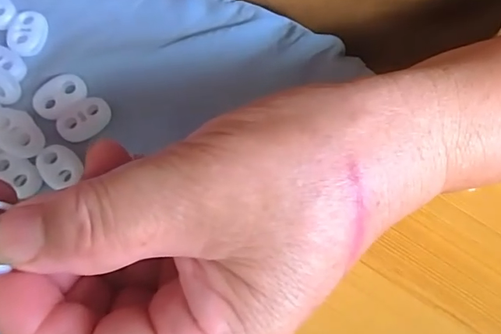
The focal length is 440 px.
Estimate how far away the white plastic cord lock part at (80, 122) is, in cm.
18.5
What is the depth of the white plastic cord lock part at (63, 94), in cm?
18.6
